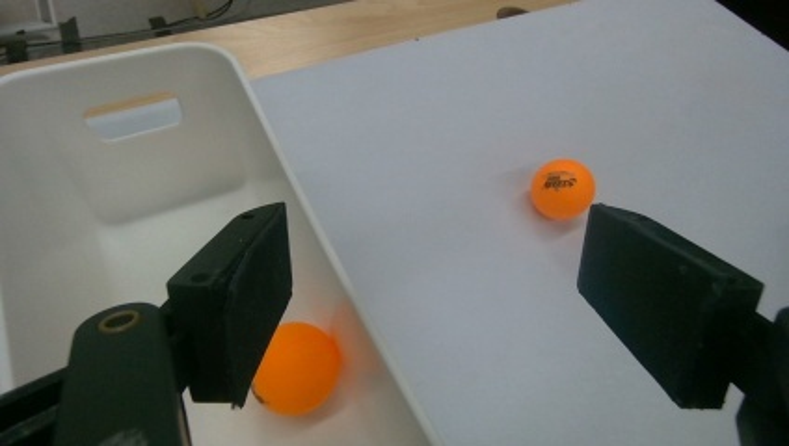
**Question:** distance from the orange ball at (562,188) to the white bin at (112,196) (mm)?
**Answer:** approximately 262 millimetres

